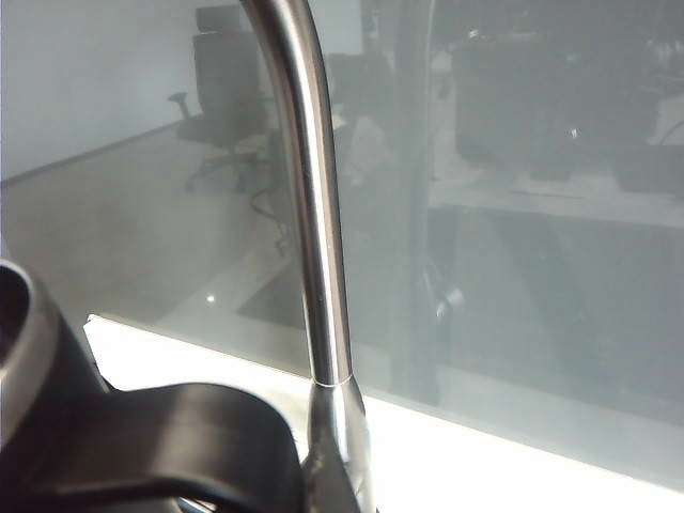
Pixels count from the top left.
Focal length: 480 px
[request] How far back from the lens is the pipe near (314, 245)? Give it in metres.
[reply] About 0.242 metres
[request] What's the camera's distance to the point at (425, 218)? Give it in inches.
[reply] About 11.6 inches
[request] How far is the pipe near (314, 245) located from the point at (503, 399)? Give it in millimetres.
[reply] About 186 millimetres
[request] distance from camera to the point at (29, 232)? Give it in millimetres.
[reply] About 502 millimetres
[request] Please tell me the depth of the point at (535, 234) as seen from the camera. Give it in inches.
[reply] About 10.7 inches
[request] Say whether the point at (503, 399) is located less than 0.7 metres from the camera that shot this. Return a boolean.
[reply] True
